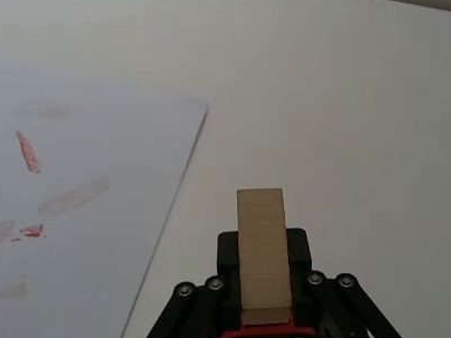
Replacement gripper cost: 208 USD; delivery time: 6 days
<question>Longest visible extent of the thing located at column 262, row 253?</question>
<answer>About 4.8cm</answer>
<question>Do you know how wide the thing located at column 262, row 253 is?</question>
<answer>About 1.8cm</answer>
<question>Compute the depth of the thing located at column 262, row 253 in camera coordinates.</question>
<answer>About 15.9cm</answer>
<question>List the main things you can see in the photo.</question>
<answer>A black gripper with a bit of red, a light wooden block, white paper with reddish marks, and a pale surface are in view.</answer>
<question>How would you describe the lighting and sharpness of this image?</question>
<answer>The light is soft and a little dim, and the image is slightly blurry.</answer>
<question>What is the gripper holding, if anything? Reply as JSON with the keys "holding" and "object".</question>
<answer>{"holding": true, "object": "light wooden block"}</answer>
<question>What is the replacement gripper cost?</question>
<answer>208 USD</answer>
